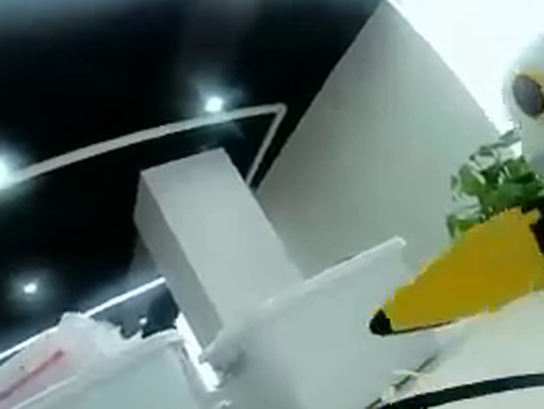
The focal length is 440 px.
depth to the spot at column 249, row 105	3.61 metres
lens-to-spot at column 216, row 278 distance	2.99 metres
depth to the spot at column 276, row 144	4.39 metres
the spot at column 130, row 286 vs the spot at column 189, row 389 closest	The spot at column 189, row 389
